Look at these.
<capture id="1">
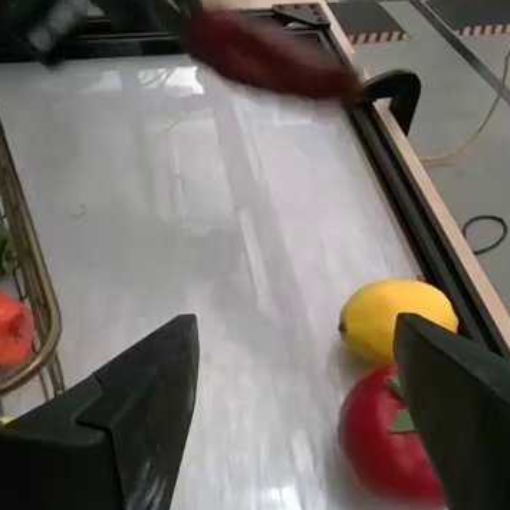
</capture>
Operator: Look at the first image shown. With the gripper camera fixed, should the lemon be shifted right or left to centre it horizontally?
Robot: left
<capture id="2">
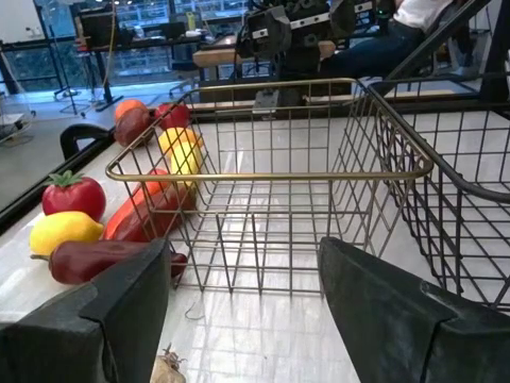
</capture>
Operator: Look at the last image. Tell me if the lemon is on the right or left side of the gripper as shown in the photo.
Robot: left
